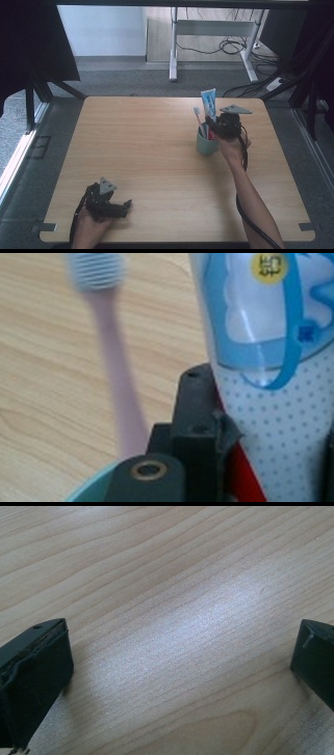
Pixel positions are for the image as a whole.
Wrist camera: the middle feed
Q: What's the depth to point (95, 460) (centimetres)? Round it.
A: About 25 centimetres
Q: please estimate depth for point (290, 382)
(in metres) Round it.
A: About 0.07 metres
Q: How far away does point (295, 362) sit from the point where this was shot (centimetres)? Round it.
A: About 7 centimetres
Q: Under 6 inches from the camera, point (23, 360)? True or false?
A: False
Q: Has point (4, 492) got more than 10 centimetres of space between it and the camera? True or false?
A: True
